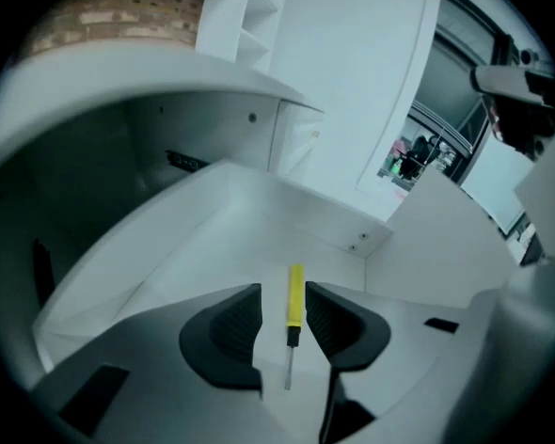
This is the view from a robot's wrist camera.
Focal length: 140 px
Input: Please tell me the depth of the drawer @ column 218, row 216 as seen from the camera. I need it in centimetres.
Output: 23.9 centimetres
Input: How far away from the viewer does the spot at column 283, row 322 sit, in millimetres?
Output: 150 millimetres
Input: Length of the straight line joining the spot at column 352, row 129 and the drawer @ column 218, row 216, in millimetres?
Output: 1008 millimetres
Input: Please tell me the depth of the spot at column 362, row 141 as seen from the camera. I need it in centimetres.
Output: 79.6 centimetres
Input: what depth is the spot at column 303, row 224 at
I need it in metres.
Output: 0.241 metres
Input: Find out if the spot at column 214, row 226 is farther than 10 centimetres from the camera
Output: Yes
